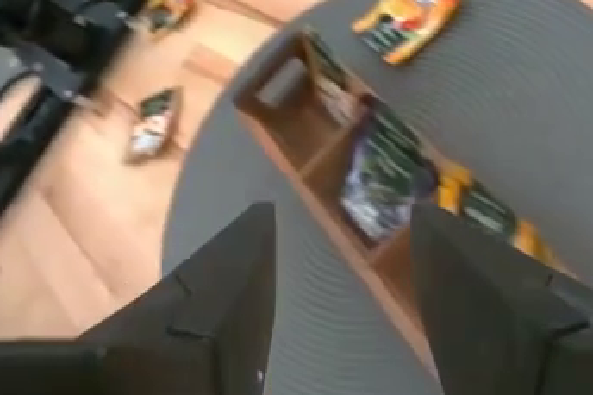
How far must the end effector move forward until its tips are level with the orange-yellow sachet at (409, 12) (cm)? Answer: About 32.8 cm.
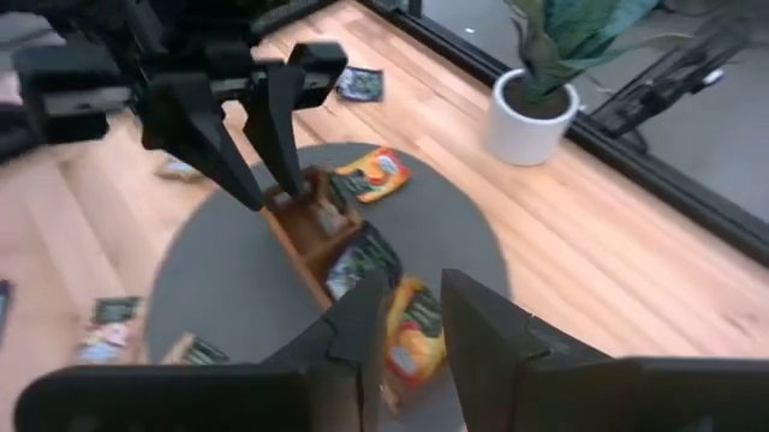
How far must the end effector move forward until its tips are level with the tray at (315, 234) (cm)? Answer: About 30.1 cm.
